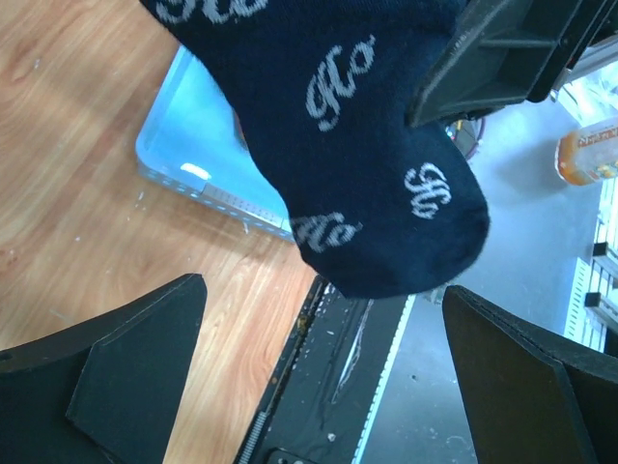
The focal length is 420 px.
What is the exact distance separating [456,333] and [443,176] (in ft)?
0.179

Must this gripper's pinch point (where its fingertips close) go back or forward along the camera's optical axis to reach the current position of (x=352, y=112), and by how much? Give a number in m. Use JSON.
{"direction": "back", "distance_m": 0.020}

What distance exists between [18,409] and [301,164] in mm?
105

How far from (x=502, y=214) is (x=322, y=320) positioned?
385 millimetres

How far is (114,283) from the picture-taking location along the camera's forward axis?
401 millimetres

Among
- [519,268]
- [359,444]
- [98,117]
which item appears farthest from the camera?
[519,268]

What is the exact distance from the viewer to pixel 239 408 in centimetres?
43.7

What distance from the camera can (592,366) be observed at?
0.244 feet

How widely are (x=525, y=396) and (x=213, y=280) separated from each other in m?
0.389

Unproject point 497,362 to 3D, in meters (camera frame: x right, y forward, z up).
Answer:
(0.046, 0.100, -0.032)

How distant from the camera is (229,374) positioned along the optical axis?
17.24 inches

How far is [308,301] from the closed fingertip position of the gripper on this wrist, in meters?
0.357

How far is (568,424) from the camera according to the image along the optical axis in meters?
0.070

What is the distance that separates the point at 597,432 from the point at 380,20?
10.8cm

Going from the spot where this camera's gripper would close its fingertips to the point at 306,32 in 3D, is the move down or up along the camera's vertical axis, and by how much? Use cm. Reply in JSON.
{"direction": "up", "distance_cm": 7.9}

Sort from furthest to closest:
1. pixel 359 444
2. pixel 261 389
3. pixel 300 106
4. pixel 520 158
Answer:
pixel 520 158, pixel 359 444, pixel 261 389, pixel 300 106

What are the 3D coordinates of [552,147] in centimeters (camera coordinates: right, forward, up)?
(47.3, 78.9, 16.4)

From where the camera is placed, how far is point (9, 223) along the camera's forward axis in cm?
36.9

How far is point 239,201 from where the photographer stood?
38.4 cm

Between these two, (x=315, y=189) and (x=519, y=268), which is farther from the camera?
(x=519, y=268)

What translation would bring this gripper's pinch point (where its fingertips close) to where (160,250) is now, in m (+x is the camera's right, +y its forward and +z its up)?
(-0.154, 0.276, 0.001)

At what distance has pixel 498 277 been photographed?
2.155ft

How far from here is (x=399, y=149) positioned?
0.134 meters

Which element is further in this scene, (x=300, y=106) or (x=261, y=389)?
(x=261, y=389)

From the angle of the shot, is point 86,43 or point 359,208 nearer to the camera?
point 359,208

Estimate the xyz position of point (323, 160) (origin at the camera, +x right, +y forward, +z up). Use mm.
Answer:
(5, 142, 24)
